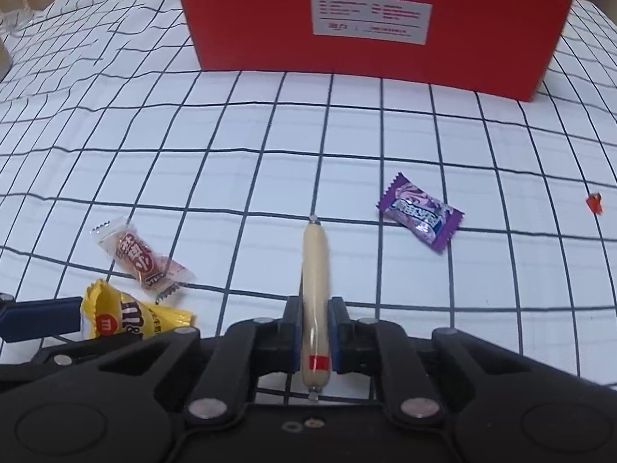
1. To shove the reddish wrapped snack toward the middle of the image, which side of it do you press on, right or left?
left
2. Pushing the reddish wrapped snack from its right side in the image, would it travel toward the middle or the edge of the photo?
the edge
